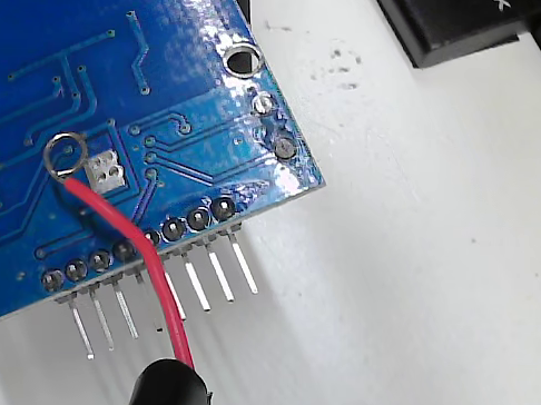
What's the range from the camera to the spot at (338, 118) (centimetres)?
23.9
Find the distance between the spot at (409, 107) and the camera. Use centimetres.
24.1
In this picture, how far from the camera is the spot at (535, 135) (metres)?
0.241
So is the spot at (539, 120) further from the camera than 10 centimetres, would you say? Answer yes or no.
Yes
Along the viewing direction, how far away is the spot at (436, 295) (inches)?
8.8
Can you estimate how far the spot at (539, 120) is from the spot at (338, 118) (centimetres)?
6.9
